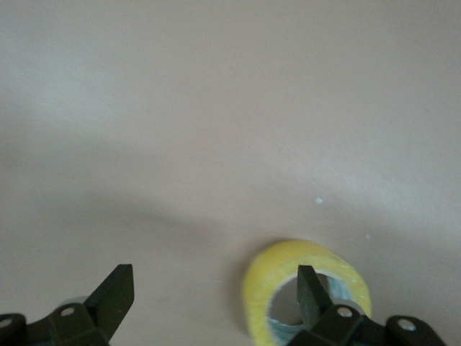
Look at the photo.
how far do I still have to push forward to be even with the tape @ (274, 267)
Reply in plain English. The tape @ (274, 267) is 3.0 inches ahead.
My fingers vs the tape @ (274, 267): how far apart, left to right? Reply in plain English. Around 1.8 inches right.
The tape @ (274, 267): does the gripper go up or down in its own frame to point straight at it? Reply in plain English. Move down.
